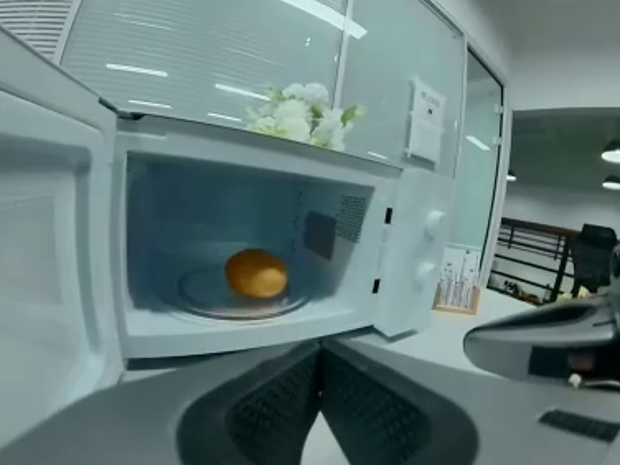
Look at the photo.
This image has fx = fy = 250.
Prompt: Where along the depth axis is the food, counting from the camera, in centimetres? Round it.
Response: about 31 centimetres

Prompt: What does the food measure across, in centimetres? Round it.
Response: about 8 centimetres

